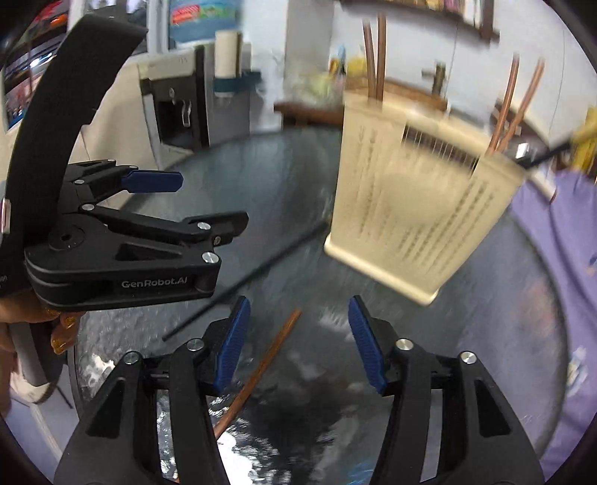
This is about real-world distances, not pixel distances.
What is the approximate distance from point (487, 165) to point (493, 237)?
296mm

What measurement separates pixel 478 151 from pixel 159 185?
9.29 inches

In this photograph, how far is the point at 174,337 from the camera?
6.65 inches

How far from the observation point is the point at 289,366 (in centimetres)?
16.3

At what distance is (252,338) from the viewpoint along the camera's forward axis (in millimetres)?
178

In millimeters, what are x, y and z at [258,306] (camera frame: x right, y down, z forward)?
(-36, 60, 200)

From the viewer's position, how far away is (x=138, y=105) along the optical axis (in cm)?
66.0

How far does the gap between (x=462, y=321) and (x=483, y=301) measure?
5.3 cm

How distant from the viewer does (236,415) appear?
13.0 centimetres

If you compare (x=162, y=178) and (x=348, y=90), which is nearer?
(x=162, y=178)

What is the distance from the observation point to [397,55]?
0.727m

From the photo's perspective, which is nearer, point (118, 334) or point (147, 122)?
point (118, 334)

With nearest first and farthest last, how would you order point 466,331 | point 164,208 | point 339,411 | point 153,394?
point 153,394
point 339,411
point 466,331
point 164,208

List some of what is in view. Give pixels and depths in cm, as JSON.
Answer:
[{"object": "brown chopstick", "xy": [261, 369], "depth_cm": 15.9}]

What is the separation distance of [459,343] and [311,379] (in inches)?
6.05

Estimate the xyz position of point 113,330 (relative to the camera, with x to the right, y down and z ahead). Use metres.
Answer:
(-0.185, 0.090, 0.160)

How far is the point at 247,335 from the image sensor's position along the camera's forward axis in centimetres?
18.0

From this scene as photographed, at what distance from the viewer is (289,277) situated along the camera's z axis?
224mm
